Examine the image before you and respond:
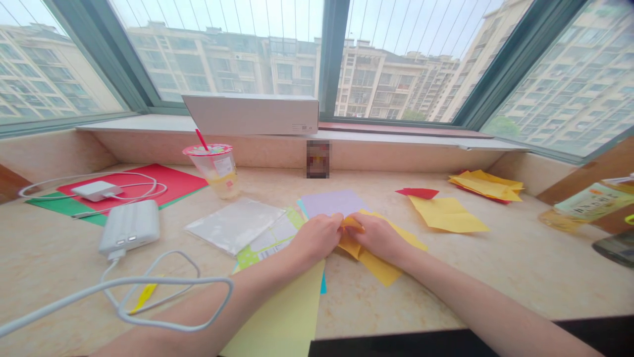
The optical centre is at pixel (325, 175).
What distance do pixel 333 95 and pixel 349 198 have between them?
1.903 feet

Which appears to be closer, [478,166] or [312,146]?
[312,146]

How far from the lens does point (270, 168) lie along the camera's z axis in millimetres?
613

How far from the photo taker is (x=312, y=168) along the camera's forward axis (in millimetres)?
550

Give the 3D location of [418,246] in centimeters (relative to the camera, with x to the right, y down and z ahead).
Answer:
(20.0, 20.1, 33.6)

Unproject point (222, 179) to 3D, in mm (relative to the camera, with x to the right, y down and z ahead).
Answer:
(-247, 12, 378)

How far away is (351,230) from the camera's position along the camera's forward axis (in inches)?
13.17

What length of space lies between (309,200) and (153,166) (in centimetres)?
60.8

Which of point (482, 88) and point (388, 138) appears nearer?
point (388, 138)

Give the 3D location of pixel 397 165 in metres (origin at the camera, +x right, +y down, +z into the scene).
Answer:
(0.300, -0.058, 0.652)

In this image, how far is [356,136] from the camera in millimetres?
581

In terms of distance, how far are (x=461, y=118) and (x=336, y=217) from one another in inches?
40.00

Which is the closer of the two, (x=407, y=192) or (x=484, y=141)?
(x=407, y=192)

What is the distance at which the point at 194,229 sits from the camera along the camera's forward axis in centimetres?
32.6

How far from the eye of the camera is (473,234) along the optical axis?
14.69 inches

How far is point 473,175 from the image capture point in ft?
2.042

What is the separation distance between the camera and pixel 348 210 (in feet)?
1.382

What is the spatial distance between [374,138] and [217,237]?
0.591m

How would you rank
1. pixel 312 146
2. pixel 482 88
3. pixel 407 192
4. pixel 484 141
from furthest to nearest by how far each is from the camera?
pixel 482 88, pixel 484 141, pixel 312 146, pixel 407 192

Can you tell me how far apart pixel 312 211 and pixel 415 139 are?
0.529m

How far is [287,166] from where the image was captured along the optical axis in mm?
619

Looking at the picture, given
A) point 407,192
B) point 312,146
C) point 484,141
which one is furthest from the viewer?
point 484,141

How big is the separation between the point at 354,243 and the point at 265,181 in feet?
1.202
